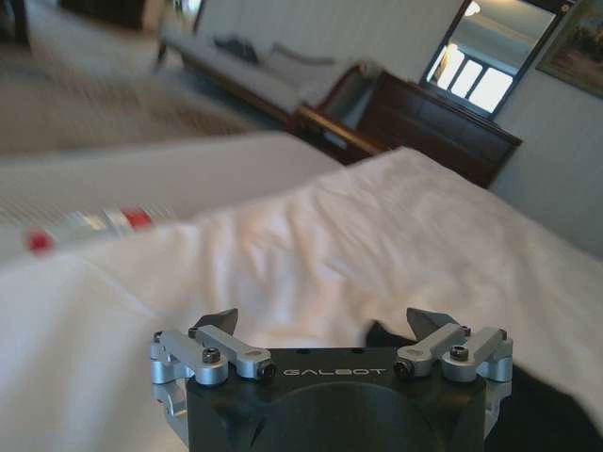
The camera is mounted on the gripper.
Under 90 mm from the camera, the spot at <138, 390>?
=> no
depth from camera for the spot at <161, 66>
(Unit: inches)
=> The spot at <161, 66> appears at a camera distance of 135.3 in.
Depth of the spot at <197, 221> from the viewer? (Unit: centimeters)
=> The distance from the camera to the spot at <197, 221> is 40.0 cm.
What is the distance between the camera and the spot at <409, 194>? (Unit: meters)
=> Looking through the camera, the spot at <409, 194> is about 0.923 m away.
